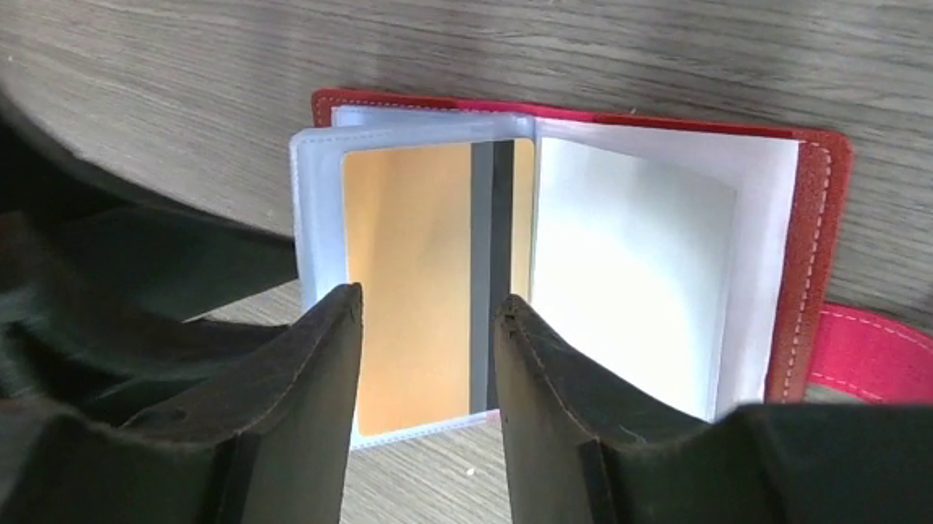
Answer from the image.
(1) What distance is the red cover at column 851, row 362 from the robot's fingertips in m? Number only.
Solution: 0.101
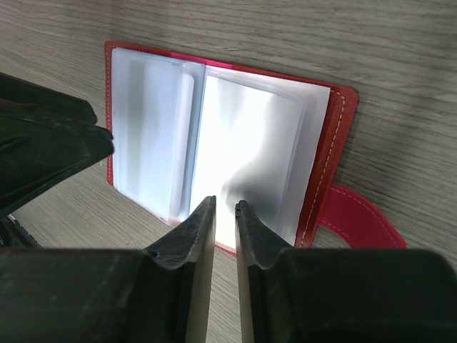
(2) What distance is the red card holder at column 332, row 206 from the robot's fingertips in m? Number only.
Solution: 0.055
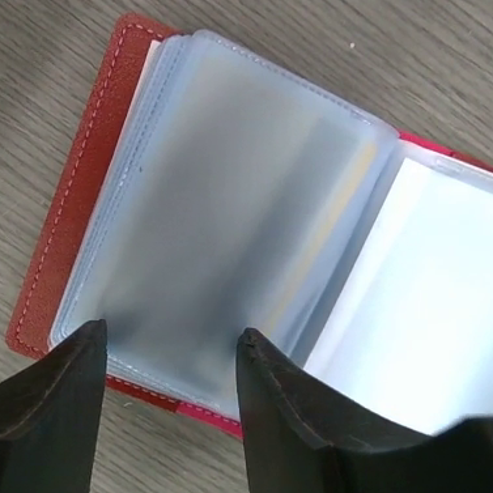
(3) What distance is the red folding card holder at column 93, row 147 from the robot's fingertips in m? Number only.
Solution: 0.060
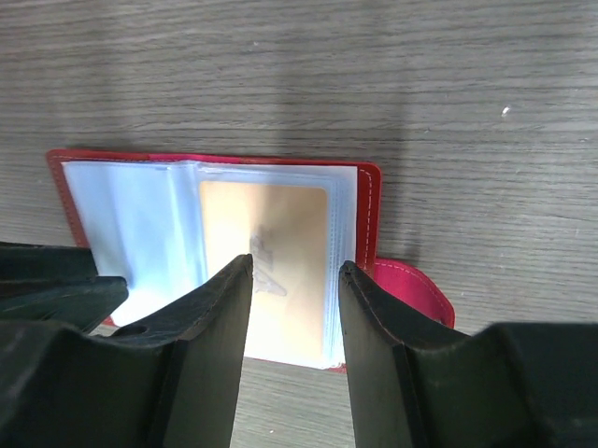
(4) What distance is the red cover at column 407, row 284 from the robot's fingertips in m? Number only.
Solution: 0.048
